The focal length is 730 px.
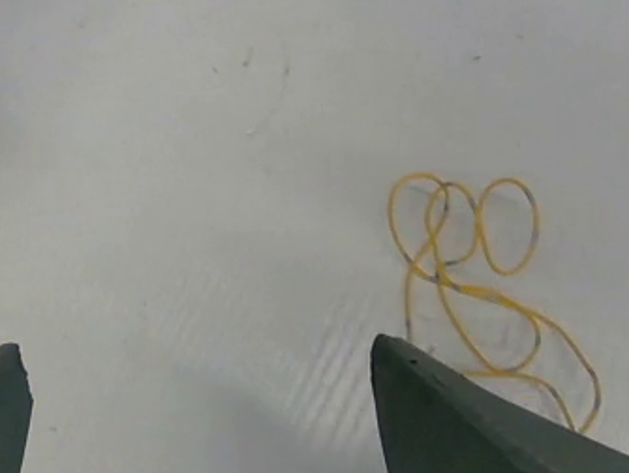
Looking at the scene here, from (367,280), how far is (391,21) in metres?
0.10

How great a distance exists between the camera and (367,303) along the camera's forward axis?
26.2 centimetres

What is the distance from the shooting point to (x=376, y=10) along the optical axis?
0.29 m

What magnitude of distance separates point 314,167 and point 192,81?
0.06 metres

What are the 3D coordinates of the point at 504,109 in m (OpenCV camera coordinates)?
(0.066, -0.044, 0.272)

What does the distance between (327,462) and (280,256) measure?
75 millimetres

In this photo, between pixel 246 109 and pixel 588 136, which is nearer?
pixel 588 136

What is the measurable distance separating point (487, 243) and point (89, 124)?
6.39 inches

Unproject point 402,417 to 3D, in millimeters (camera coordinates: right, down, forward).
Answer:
(15, 32, 131)

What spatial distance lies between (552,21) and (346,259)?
112mm

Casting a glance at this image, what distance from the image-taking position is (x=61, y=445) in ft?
0.87

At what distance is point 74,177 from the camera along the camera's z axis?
0.953 ft

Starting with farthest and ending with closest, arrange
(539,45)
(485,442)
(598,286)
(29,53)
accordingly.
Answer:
(29,53), (539,45), (598,286), (485,442)

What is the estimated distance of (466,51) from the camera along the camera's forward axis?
0.917ft

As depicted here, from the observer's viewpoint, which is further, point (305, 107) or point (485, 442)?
point (305, 107)

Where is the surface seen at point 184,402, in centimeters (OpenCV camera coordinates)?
(-4.7, 6.1, 26.2)

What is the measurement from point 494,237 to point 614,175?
0.04 m

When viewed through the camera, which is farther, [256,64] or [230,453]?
[256,64]

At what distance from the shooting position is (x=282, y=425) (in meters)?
0.26

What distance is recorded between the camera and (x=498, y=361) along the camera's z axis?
0.825 ft

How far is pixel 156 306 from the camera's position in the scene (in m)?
0.27

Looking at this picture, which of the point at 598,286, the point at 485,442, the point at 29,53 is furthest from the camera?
the point at 29,53

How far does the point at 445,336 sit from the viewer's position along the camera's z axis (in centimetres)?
25.5
